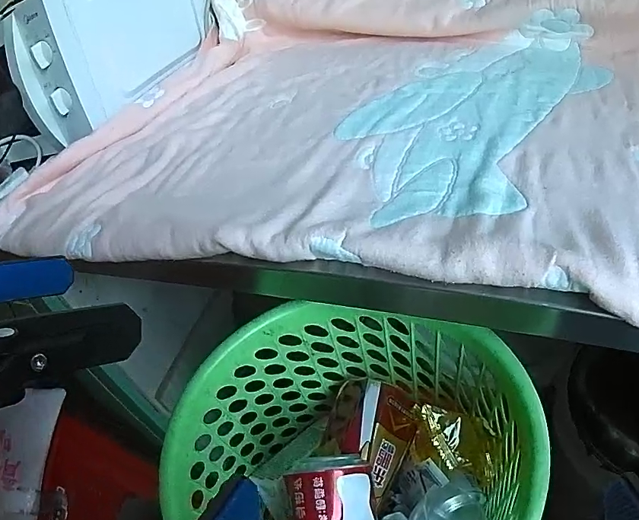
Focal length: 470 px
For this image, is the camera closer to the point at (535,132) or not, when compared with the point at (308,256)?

no

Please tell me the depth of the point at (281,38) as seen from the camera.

711 mm

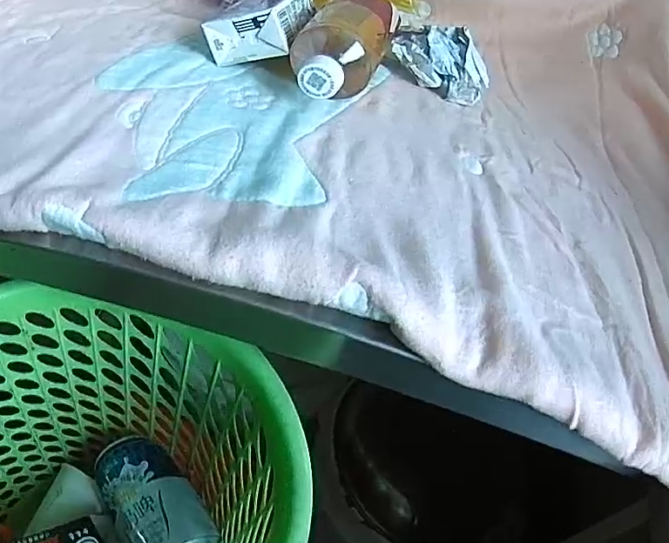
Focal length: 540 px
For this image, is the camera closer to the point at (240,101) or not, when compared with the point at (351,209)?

no

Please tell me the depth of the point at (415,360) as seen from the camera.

253 mm

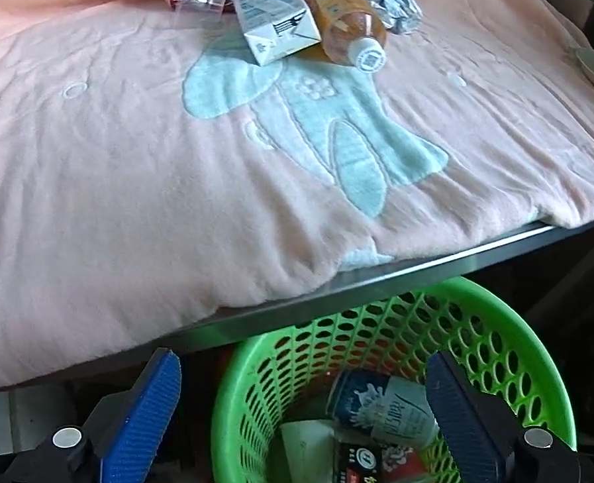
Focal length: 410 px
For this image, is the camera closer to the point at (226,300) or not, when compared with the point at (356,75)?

yes

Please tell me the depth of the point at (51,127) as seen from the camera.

280 mm

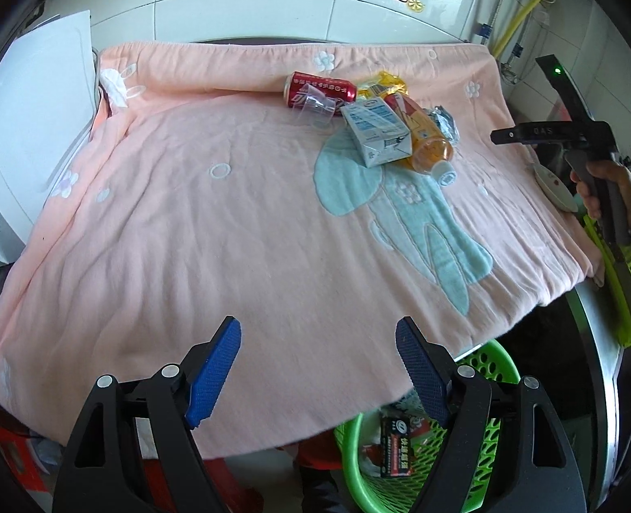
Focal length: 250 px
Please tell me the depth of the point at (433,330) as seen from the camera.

177 mm

